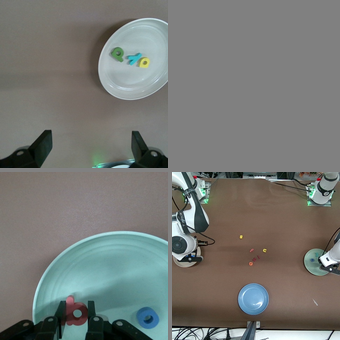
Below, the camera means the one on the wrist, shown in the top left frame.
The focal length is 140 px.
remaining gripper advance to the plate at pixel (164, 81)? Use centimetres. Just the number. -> 19.4
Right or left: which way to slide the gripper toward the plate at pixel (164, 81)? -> right
